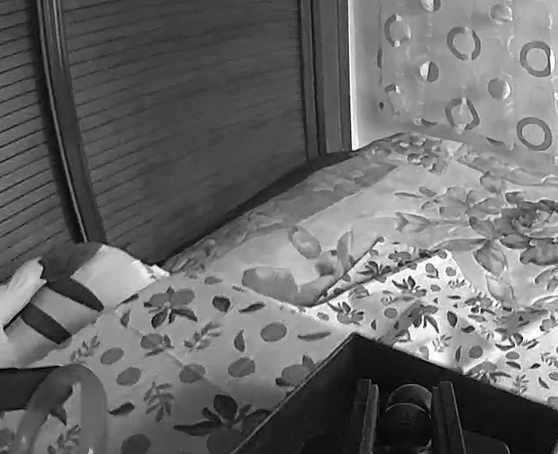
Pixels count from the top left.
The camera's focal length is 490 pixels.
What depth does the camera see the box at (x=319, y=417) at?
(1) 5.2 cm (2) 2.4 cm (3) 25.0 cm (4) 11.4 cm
3

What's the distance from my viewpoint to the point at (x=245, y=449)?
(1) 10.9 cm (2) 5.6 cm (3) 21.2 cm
3

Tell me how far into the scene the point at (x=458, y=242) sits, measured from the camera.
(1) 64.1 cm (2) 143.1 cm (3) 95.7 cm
3

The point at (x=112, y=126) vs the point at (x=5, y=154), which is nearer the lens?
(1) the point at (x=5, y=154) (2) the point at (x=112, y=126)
1

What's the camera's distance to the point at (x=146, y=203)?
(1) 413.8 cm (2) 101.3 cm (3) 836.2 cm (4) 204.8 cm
2

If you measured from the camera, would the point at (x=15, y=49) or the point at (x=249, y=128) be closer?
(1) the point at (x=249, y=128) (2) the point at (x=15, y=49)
2

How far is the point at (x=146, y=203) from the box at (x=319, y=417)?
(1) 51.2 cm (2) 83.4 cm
2

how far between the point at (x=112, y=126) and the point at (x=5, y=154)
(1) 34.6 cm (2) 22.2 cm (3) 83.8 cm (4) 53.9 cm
2

